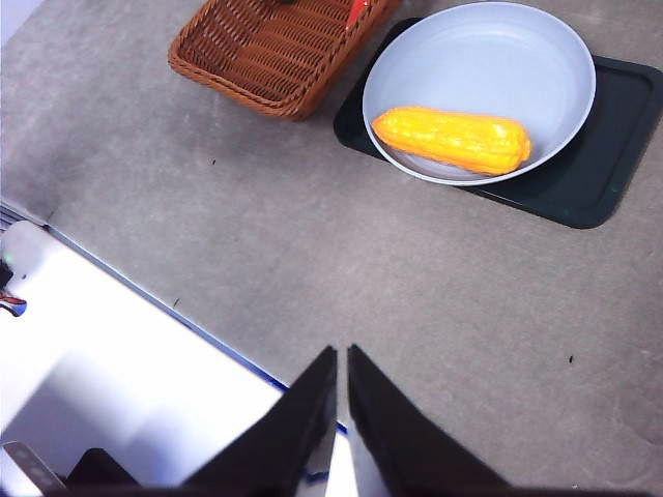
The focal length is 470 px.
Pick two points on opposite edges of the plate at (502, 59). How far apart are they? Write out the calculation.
Actual size ≈ 19.6 cm
Edge pixels: (364, 116), (593, 70)
Size in pixels = sqrt((593 - 364)^2 + (116 - 70)^2) = 234 px
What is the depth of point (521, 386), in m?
0.345
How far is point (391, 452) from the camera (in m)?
0.072
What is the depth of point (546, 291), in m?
0.365
